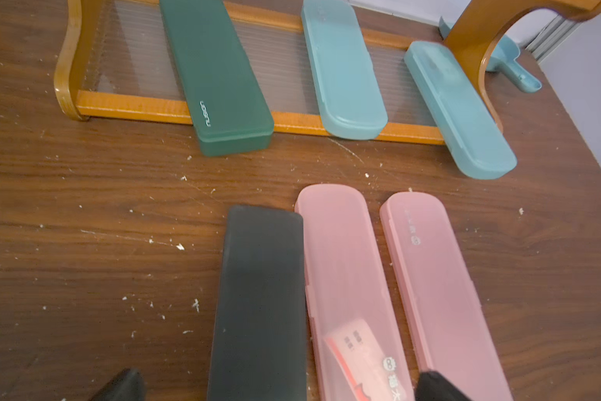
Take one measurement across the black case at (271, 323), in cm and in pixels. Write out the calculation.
True size ≈ 6.7 cm
Edge pixels: (215, 323), (305, 323)
Apparent size = 305 - 215 = 90 px
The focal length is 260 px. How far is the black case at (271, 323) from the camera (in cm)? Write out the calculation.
Depth = focal length × true size / apparent size = 260 × 6.7 / 90 = 19.4 cm
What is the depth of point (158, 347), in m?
0.196
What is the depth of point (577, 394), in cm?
27.0
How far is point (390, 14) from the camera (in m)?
0.472
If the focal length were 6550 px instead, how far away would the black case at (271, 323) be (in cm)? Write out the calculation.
Depth = focal length × true size / apparent size = 6550 × 6.7 / 90 = 487.6 cm
